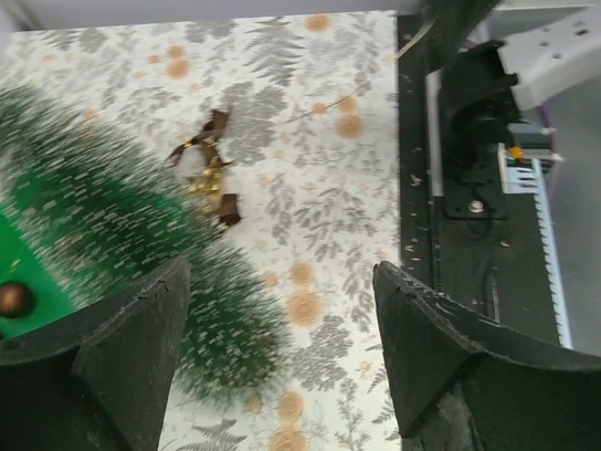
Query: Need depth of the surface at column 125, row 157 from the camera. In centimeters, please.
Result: That's 24.5 centimeters.
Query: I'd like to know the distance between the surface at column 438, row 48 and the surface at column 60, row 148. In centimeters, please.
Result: Looks like 19.7 centimeters.
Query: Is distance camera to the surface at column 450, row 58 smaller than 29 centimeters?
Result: Yes.
